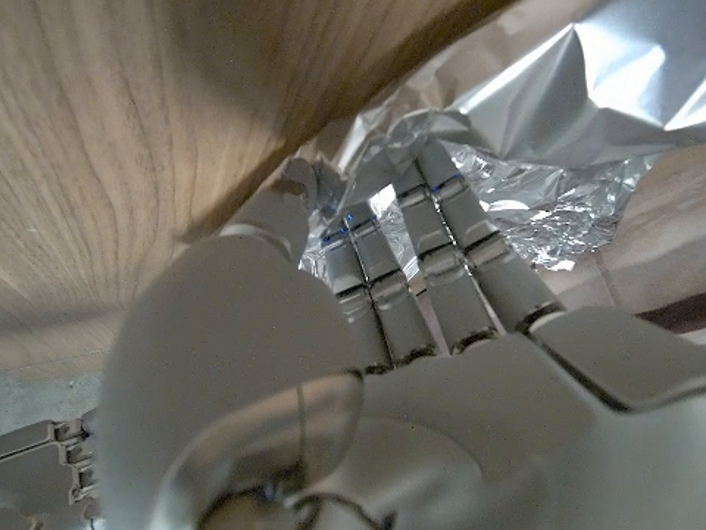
**What depth would a depth sensor at the camera report for the point at (87, 278), in cm? Answer in a sentence.**
The depth of the point at (87, 278) is 21.6 centimeters.

**I'd like the distance from the camera to the point at (30, 315). (in cm) Answer in a sentence.**
The camera depth at the point at (30, 315) is 24.5 centimeters.

**Estimate how far from the lens the point at (434, 149) is. (in cm) Answer in a sentence.**
In camera coordinates, the point at (434, 149) has a depth of 12.6 centimeters.

**Estimate the distance from the camera to the point at (50, 301). (in cm) Answer in a sentence.**
The camera's distance to the point at (50, 301) comes out to 23.3 centimeters.

**Please determine how far apart the point at (87, 278) and the point at (30, 315) are. (in cm) Answer in a sentence.**
The 3D distance between the point at (87, 278) and the point at (30, 315) comes to 7.5 centimeters.

**which is deeper the point at (241, 137) or the point at (458, 55)
Answer in a sentence.**
Of the pair the point at (241, 137) and the point at (458, 55), the one farther out is the point at (241, 137).

**Can you estimate how far the point at (241, 137) is from the point at (122, 209), in cm? Answer in a sentence.**
Taking depth into account, the point at (122, 209) and the point at (241, 137) are 7.2 centimeters apart.

